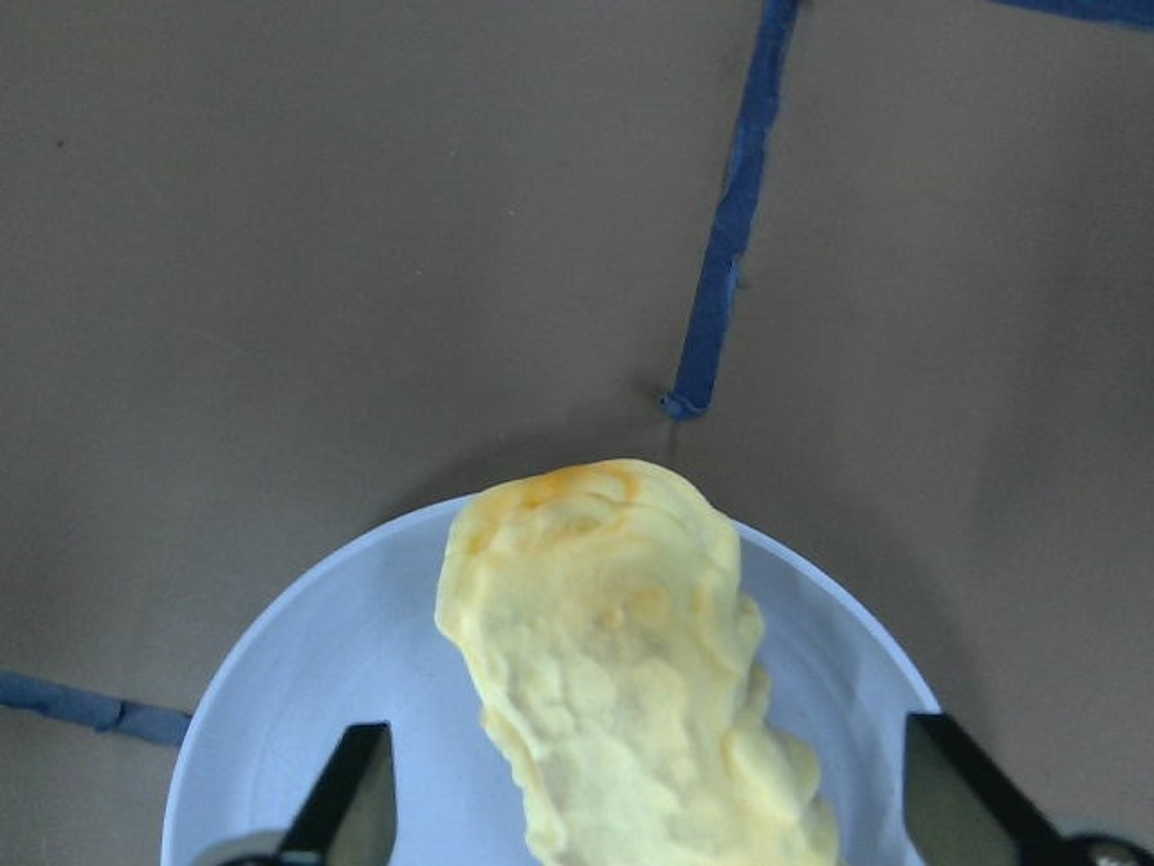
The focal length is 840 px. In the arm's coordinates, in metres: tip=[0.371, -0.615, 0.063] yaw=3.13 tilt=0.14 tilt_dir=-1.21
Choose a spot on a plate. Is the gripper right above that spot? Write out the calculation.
Plate: at (347, 650)
Going straight down, the gripper lands at: (642, 728)
Offset right in the picture ~ -0.076 m
Offset up in the picture ~ 0.004 m
Picture right, in the arm's axes = (cos(yaw), sin(yaw)) = (cos(3.13), sin(3.13)) = (-1.000, 0.012)
Picture up, in the arm's axes = (-sin(yaw), cos(yaw)) = (-0.012, -1.000)
Move = offset right * picture right + offset up * picture up = -0.076 * (-1.000, 0.012) + 0.004 * (-0.012, -1.000) = (0.076, -0.005) m
Target = tip + move = (0.371, -0.615) + (0.076, -0.005) = (0.447, -0.620) m
Distance to move = sqrt(0.076**2 + (-0.005)**2) = 0.076 m
Lined up (within 0.02 m)? 0.076 >= 0.02, so no
